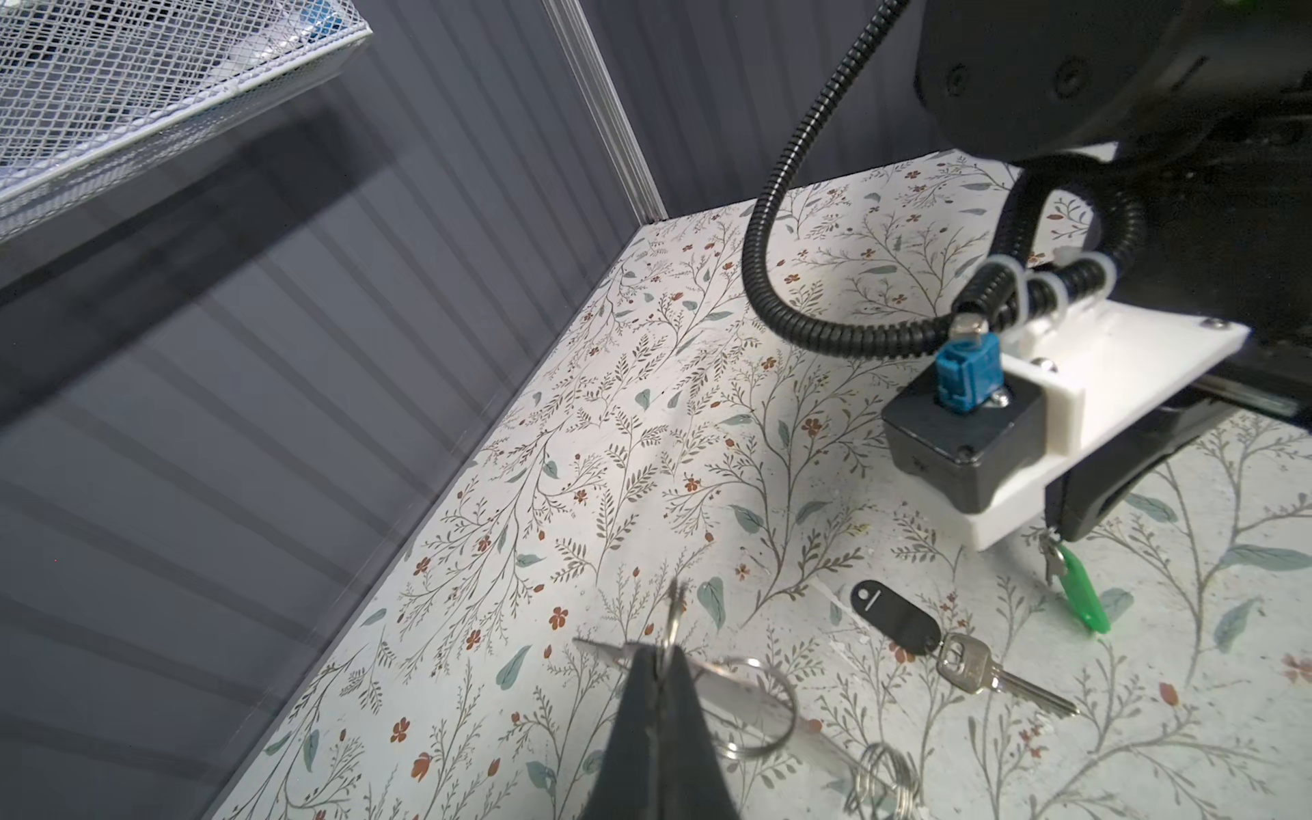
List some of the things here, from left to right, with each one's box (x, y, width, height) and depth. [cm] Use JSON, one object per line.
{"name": "black key fob", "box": [850, 580, 92, 75], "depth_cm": 25.1}
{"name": "silver key", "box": [937, 633, 143, 85], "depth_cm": 23.2}

